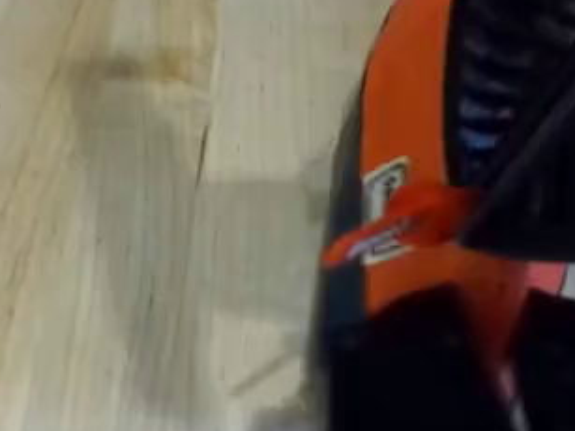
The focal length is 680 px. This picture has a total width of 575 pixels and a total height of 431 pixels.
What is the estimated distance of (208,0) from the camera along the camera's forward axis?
332mm

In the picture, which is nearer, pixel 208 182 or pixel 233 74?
pixel 208 182

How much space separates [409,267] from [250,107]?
0.449ft

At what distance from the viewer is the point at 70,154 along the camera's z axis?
27.7 centimetres

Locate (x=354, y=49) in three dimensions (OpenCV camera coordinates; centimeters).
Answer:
(3.3, -7.9, 33.0)

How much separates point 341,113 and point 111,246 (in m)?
0.118

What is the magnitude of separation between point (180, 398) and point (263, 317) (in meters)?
0.042

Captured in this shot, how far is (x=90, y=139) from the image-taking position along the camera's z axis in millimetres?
282

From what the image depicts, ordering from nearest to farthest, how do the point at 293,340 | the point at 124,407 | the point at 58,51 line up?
1. the point at 124,407
2. the point at 293,340
3. the point at 58,51

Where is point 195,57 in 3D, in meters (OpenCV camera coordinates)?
(-0.041, -0.071, 0.312)

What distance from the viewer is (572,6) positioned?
134mm

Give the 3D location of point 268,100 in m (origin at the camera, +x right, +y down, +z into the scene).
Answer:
(-0.008, -0.051, 0.306)

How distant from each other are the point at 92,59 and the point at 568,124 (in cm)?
23.0

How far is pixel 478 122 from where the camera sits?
0.159m

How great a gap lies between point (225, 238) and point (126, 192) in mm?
43

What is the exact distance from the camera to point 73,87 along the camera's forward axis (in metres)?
0.295

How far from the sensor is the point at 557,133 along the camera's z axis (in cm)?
12.8

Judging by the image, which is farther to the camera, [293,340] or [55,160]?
[55,160]

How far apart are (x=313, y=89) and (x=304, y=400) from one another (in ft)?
0.472

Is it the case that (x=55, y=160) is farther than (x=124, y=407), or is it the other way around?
(x=55, y=160)

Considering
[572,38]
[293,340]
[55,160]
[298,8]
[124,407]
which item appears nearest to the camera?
[572,38]

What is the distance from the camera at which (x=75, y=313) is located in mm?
244

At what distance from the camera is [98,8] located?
31.9cm
